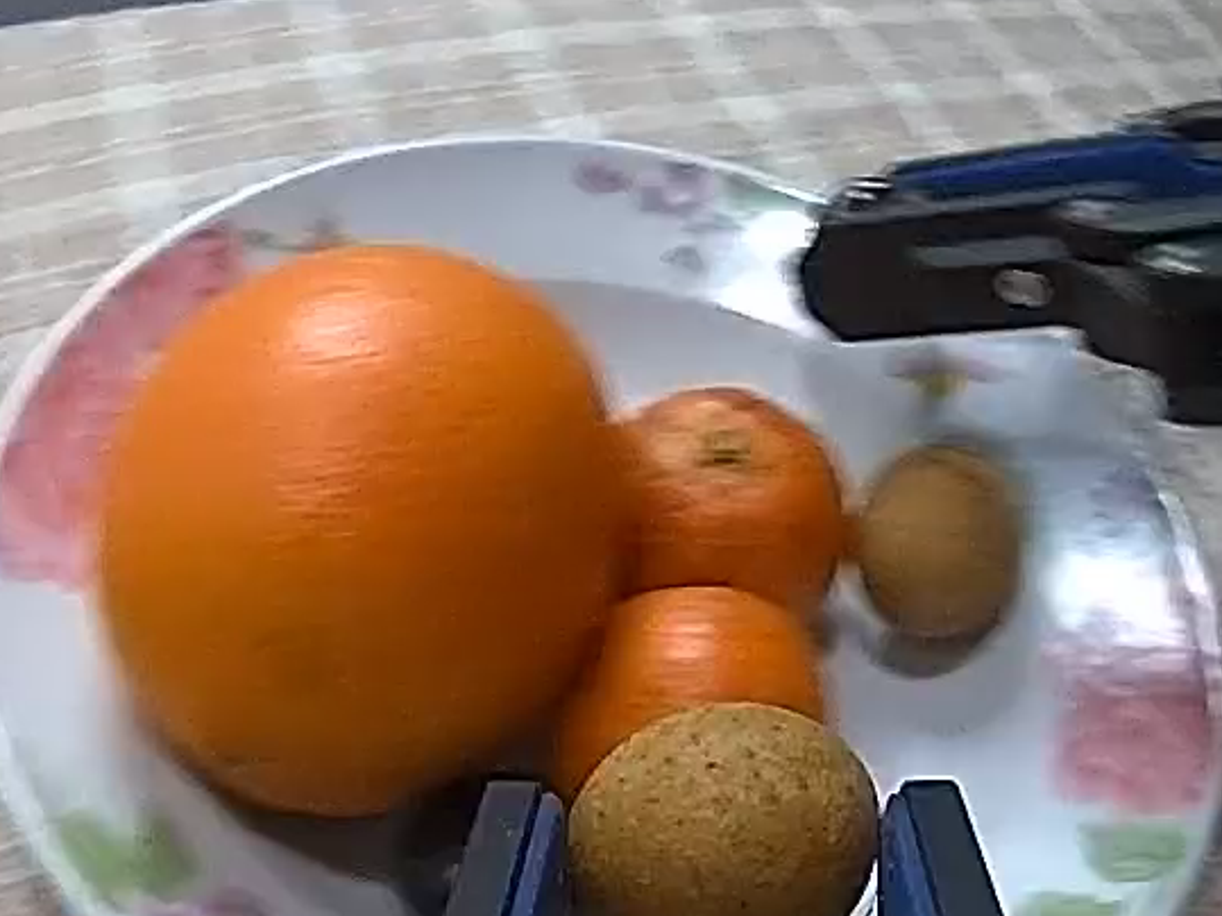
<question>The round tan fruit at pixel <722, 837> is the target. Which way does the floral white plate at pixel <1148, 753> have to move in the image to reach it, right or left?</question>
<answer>left</answer>
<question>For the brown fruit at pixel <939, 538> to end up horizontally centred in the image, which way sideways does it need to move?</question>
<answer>left</answer>
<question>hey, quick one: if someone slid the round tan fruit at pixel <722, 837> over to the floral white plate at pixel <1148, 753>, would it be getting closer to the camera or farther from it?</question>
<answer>farther</answer>
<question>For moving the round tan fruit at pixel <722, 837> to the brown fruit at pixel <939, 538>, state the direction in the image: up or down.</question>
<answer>up</answer>
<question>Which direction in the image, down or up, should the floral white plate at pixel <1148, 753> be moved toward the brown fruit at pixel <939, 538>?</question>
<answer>up</answer>
